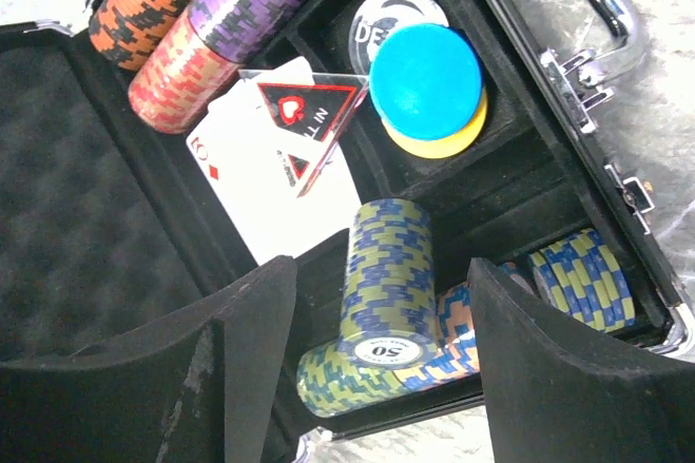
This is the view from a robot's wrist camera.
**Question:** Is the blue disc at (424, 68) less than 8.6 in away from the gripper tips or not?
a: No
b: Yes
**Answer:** b

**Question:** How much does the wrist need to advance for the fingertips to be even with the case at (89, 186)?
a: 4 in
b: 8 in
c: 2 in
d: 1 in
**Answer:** a

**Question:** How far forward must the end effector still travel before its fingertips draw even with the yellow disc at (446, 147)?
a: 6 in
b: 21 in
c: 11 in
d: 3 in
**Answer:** d

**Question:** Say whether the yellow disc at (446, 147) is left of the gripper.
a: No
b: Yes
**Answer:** a

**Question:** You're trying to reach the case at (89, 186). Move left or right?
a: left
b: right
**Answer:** a

